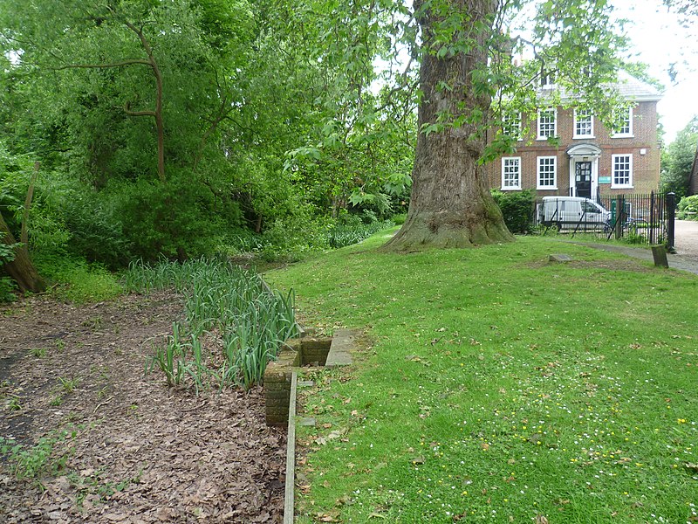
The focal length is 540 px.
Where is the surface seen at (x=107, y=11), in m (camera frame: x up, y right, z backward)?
(5.79, -5.59, -12.52)

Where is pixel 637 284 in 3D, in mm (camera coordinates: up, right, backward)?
(-326, 4219, -7906)

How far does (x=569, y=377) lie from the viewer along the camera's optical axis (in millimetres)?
4445

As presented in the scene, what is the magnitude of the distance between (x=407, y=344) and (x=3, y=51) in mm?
12813

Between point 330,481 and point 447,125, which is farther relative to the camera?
point 447,125

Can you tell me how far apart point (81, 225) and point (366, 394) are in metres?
10.4

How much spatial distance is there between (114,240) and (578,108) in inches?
605

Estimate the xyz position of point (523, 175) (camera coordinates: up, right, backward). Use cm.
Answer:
(573, 1161, -3603)

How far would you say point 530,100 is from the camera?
62.7ft

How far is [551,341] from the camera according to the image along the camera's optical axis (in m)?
5.36

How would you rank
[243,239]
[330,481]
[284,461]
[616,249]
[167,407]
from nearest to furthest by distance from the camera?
1. [330,481]
2. [284,461]
3. [167,407]
4. [616,249]
5. [243,239]

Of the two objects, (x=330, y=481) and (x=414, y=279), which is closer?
(x=330, y=481)

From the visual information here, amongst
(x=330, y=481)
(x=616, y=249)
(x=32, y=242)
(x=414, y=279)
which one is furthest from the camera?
(x=616, y=249)

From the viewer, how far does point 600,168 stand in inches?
1399

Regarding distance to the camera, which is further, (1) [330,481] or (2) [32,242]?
(2) [32,242]

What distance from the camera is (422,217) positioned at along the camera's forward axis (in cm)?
1242

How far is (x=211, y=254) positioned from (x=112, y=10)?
638cm

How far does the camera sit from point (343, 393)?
448cm

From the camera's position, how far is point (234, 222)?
18750 mm

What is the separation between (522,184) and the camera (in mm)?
36031

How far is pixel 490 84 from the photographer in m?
6.74

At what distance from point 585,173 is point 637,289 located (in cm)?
3099

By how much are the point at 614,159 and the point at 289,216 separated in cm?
2683
